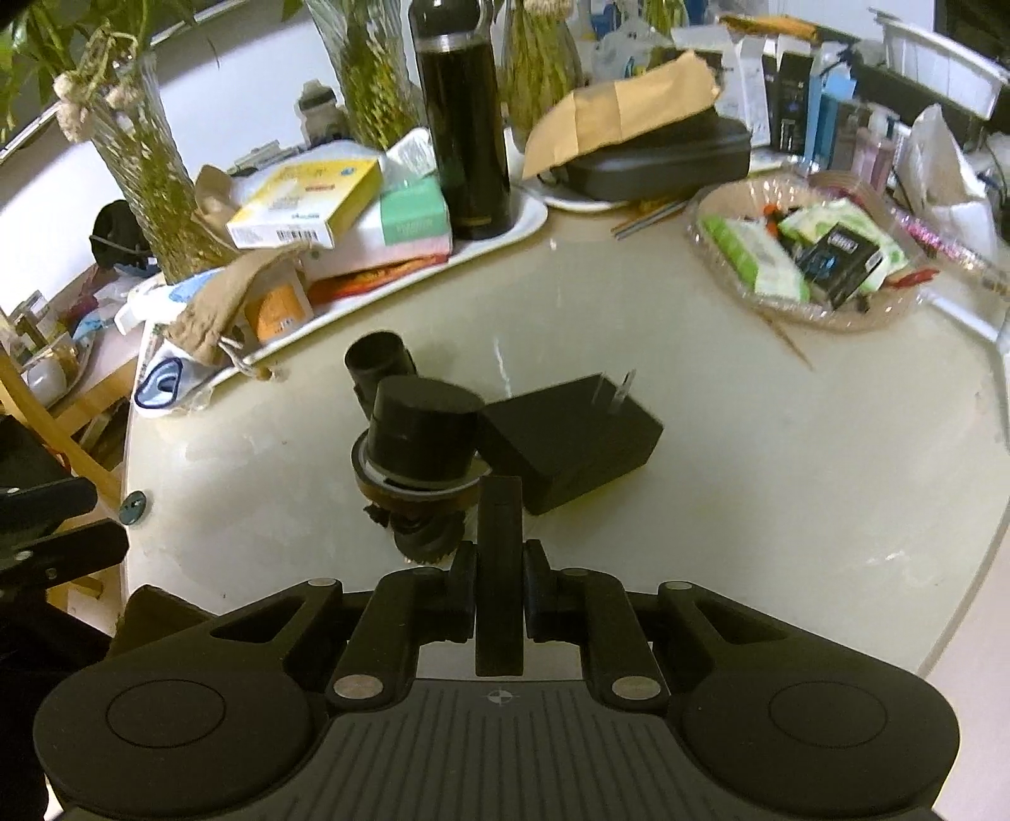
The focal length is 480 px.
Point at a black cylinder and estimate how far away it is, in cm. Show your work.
Location: (420, 433)
Edges: (370, 421), (477, 445)
Size in the image = sqrt((477 - 370)^2 + (445 - 421)^2) = 110 px
Physical size: about 5.5 cm
Distance from the camera = focal length * physical size / size in the image = 480 * 5.5 / 110 = 24.0 cm
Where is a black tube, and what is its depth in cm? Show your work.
Location: (380, 360)
Edges: (353, 384), (411, 355)
Size in the image = sqrt((411 - 353)^2 + (384 - 355)^2) = 65 px
Physical size: about 3.9 cm
Distance from the camera = focal length * physical size / size in the image = 480 * 3.9 / 65 = 28.8 cm
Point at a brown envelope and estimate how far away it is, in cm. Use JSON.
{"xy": [631, 108], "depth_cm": 34.3}
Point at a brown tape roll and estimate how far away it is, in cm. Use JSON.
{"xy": [380, 490], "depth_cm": 22.6}
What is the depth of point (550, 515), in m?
0.251
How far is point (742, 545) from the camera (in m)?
0.224
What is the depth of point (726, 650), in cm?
6.2
